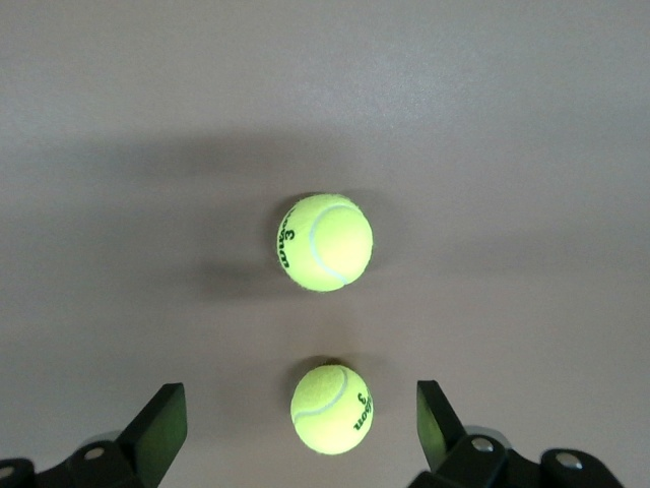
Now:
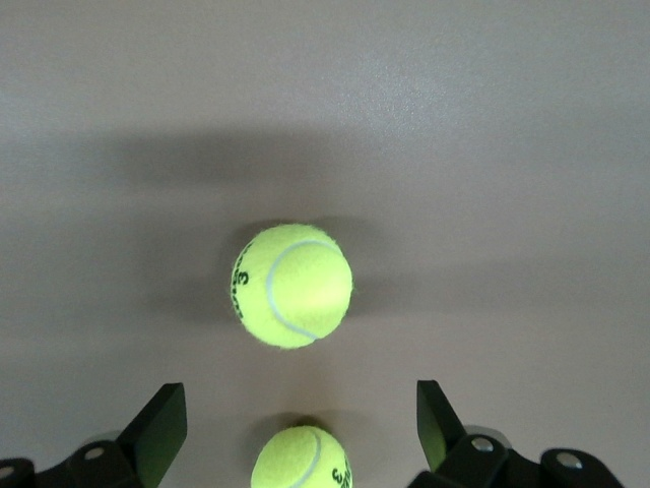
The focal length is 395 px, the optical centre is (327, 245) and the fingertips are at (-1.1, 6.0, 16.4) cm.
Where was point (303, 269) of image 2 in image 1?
[337, 226]
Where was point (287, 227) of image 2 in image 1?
[321, 196]
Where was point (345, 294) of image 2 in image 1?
[368, 247]
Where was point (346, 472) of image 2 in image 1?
[368, 397]
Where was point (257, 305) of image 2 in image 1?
[302, 255]
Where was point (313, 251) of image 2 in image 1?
[343, 212]
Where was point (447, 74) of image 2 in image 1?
[443, 73]
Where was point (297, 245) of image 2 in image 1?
[331, 208]
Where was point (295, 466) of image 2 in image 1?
[328, 390]
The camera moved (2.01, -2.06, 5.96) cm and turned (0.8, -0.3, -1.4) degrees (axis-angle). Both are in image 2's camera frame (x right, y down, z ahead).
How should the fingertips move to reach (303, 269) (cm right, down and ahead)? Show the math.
Match in image 1: (337, 226)
Lens distortion: small
Without the rotation = (337, 226) rotated by (-0.8, 0.3, 1.4) degrees = (339, 232)
Disparity in y = 232 - 269 = -37 px
Pixels from centre = 232 - 245 = -13 px
Depth = (focal length · move down - pixels from centre · move ahead) / disparity = (395 · (-2.06) - (-13) · 5.96) / (-37) = (-813.7 - (-77.48)) / (-37) = -736.22 / (-37) = 19.9 cm
Right of the camera = (x - centre x) · depth / focal length = (303 - 327) · 19.9 / 395 = -1.2 cm
Down from the camera = (y - centre y) · depth / focal length = (269 - 245) · 19.9 / 395 = 1.2 cm
From the fingertips = (right, down, depth) - fingertips = (-1.2, 1.2, 19.9) - (-1.1, 6.0, 16.4) = (-0.1, -4.8, 3.5) cm
Would the fingertips close on that exact spot? no
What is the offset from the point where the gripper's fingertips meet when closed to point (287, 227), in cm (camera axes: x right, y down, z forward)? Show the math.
Match in image 1: (321, 196)
Lens distortion: small
Without the rotation = (321, 196) rotated by (-0.8, 0.3, 1.4) degrees = (324, 201)
Disparity in x = 324 - 287 = 37 px
Pixels from centre = 324 - 327 = -3 px
Depth = (focal length · move right - pixels from centre · move ahead) / disparity = (395 · 2.01 - (-3) · 5.96) / 37 = (793.95 - (-17.88)) / 37 = 811.83 / 37 = 21.9 cm
Right of the camera = (x - centre x) · depth / focal length = (287 - 327) · 21.9 / 395 = -2.2 cm
Down from the camera = (y - centre y) · depth / focal length = (227 - 245) · 21.9 / 395 = -1.0 cm
From the fingertips = (right, down, depth) - fingertips = (-2.2, -1.0, 21.9) - (-1.1, 6.0, 16.4) = (-1.1, -7.0, 5.5) cm
Would the fingertips close on that exact spot? no
